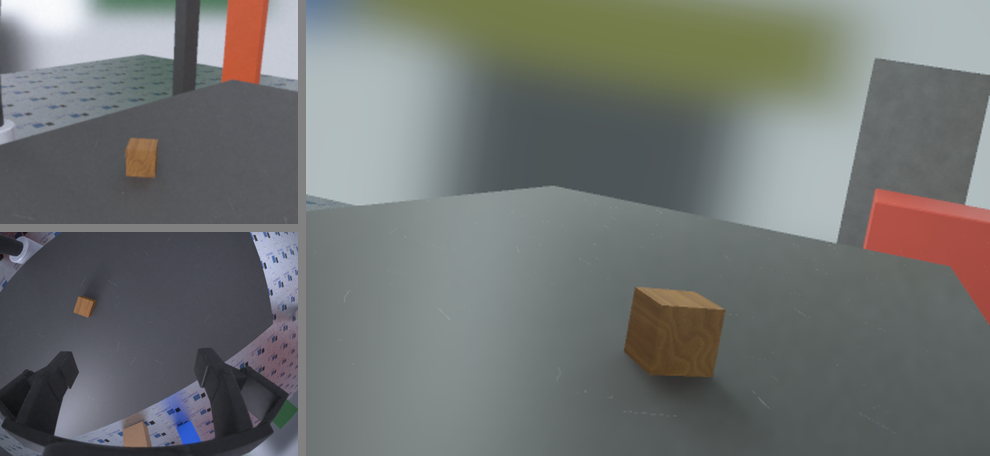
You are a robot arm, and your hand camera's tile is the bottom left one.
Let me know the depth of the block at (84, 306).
The block at (84, 306) sits about 0.345 metres away.
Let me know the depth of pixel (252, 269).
Pixel (252, 269) sits about 0.426 metres away.
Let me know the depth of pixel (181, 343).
Pixel (181, 343) sits about 0.479 metres away.
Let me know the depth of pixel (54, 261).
Pixel (54, 261) sits about 0.317 metres away.
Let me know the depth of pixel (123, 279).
Pixel (123, 279) sits about 0.380 metres away.
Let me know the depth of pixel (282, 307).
Pixel (282, 307) sits about 1.488 metres away.
